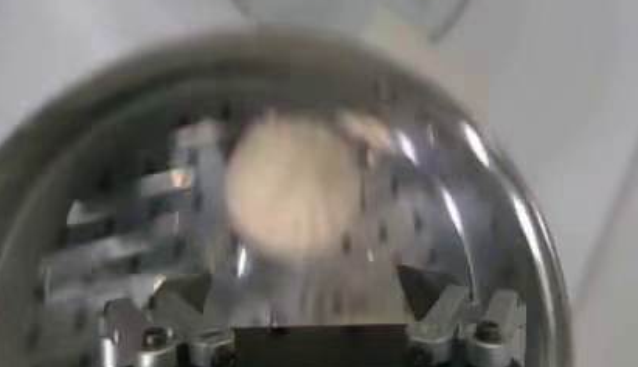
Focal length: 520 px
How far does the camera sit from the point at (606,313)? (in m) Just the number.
0.529
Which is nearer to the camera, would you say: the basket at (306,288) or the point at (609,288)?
basket at (306,288)
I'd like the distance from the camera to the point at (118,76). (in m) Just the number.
0.238
